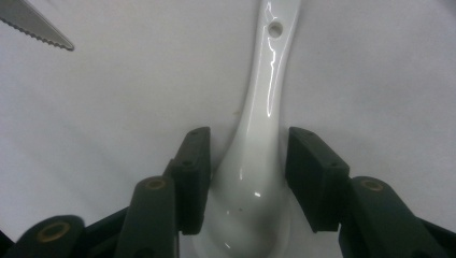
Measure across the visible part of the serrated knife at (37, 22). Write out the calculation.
Real span ~ 1.1 cm
Edge pixels: (31, 36), (41, 15)
Span in the image = sqrt((41 - 31)**2 + (36 - 15)**2) = 23 px
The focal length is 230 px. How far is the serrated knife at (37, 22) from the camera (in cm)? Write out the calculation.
Depth = focal length * real span / span in the image = 230 * 1.1 / 23 = 11.0 cm
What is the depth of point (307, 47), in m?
0.11
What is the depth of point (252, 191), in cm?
8.8
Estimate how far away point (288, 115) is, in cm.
10.9
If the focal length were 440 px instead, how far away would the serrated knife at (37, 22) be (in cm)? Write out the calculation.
Depth = focal length * real span / span in the image = 440 * 1.1 / 23 = 21.0 cm
